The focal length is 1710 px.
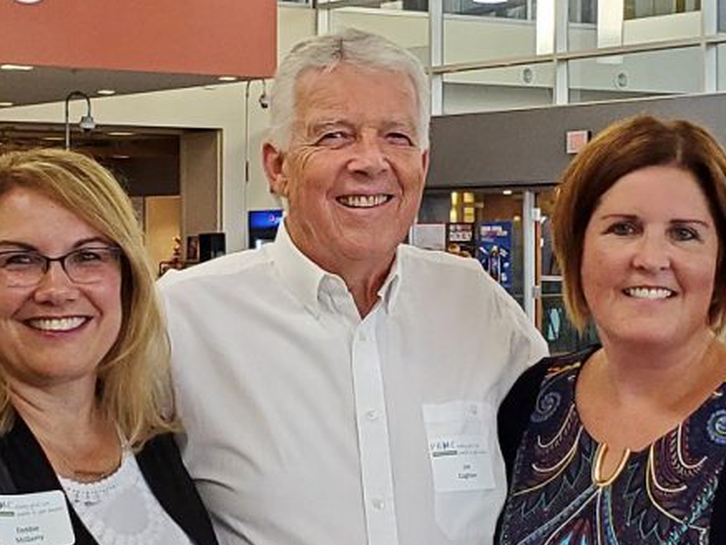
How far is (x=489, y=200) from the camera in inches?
762

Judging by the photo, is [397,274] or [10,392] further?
[397,274]

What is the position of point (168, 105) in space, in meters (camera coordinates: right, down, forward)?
(-2.33, -2.00, 20.61)

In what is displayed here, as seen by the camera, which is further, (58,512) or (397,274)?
(397,274)

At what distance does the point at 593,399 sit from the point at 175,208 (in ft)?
71.9

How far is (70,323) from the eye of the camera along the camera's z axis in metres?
2.24

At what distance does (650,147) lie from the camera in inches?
95.2

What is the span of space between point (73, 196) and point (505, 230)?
1694 cm

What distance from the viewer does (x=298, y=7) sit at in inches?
871

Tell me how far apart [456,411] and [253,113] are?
19.0 meters

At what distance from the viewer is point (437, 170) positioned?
19.4 meters

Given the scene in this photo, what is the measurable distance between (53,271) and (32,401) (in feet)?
0.59

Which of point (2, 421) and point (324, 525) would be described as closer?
point (2, 421)

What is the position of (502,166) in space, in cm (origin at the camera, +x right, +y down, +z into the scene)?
(150, -114, 1852)

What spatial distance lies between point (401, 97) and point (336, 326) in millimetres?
372

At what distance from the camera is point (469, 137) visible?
18910 mm

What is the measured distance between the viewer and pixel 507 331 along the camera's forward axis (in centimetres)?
289

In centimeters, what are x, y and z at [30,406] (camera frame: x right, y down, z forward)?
(-44, 18, 226)

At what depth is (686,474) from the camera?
233 cm

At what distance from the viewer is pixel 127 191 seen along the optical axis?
238cm

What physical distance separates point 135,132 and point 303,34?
2485 millimetres
